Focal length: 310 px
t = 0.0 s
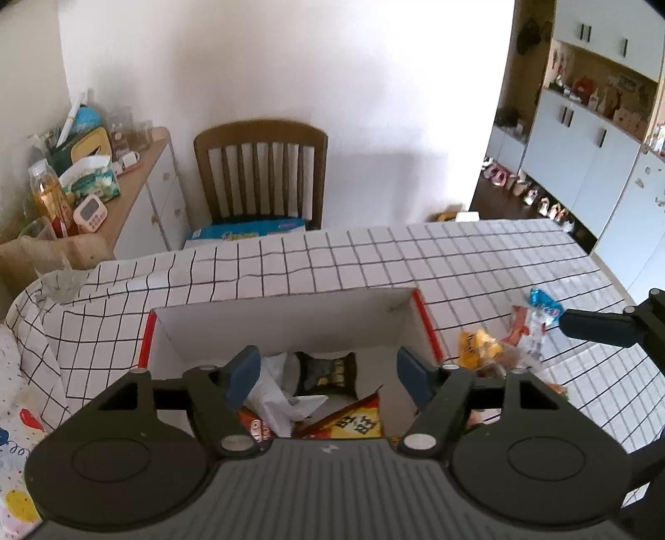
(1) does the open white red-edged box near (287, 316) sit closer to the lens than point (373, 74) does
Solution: yep
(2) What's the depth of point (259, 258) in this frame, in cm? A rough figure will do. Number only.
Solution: 47
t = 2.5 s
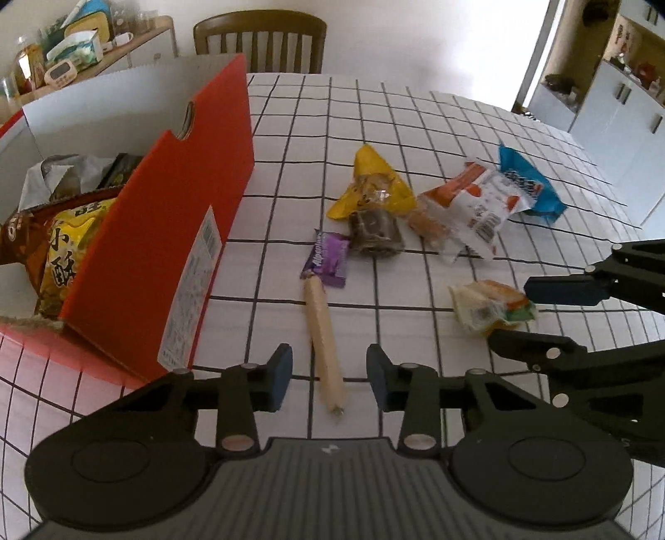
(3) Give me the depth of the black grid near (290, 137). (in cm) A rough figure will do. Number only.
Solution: 28
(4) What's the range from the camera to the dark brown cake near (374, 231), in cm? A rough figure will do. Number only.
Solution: 19
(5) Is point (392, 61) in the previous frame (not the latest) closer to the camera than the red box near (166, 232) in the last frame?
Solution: nope
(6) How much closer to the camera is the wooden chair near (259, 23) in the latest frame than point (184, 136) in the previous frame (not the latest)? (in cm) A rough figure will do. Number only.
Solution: 18
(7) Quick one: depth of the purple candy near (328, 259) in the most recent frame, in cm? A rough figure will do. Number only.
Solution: 19
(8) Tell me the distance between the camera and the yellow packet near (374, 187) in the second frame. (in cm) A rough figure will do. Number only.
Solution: 20
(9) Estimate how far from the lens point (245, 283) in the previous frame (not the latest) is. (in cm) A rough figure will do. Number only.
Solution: 43
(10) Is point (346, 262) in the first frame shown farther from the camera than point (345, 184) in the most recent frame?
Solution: yep
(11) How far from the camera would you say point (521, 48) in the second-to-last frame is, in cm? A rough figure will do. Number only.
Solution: 181
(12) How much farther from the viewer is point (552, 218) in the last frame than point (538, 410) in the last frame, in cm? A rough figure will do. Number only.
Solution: 19
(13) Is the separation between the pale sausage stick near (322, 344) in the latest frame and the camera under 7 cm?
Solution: nope
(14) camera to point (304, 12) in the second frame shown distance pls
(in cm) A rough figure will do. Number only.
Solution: 69
